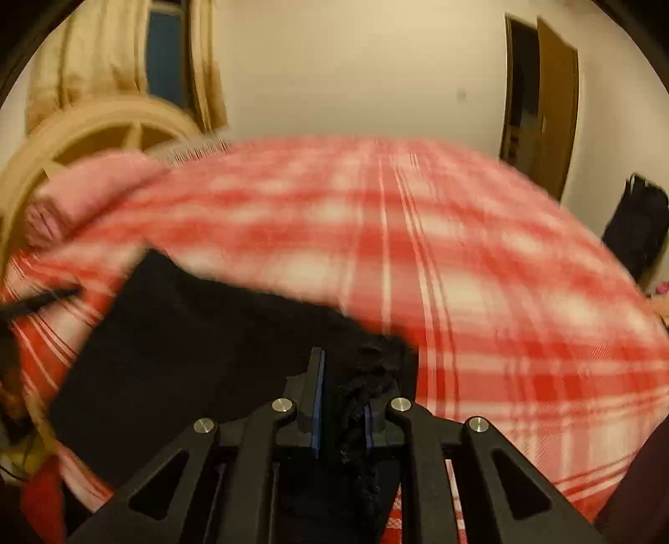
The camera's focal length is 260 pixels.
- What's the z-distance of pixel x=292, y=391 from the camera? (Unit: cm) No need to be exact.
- 9 centimetres from the camera.
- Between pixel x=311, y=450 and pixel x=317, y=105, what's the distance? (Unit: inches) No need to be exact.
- Estimated: 74 inches.
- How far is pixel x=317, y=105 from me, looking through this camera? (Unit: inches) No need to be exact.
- Around 56 inches.
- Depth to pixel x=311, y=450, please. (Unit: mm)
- The depth is 65 millimetres.
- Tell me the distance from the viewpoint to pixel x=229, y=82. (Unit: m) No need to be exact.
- It's roughly 1.23 metres from the lens.
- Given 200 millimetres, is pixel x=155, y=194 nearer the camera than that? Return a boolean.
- False
